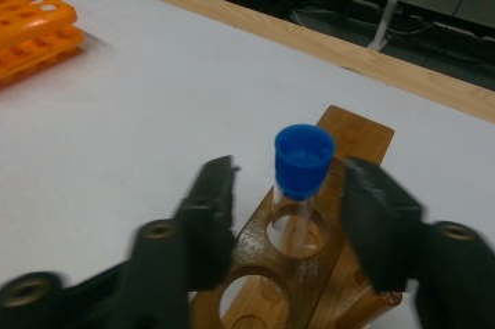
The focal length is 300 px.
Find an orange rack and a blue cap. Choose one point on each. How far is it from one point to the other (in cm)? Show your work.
Orange rack: pixel (22, 38), depth ≈ 26.9 cm
Blue cap: pixel (304, 143), depth ≈ 7.2 cm
Offset in the image plane ≈ 24.9 cm
Depth offset = 26.9 - 7.2 = 19.7 cm
Straight-line distance = √(offset in the image plane² + depth offset²) = √(24.9² + 19.7²) = 31.8 cm
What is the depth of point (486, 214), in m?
0.22
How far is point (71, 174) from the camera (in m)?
0.22
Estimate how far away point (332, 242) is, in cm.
10.3
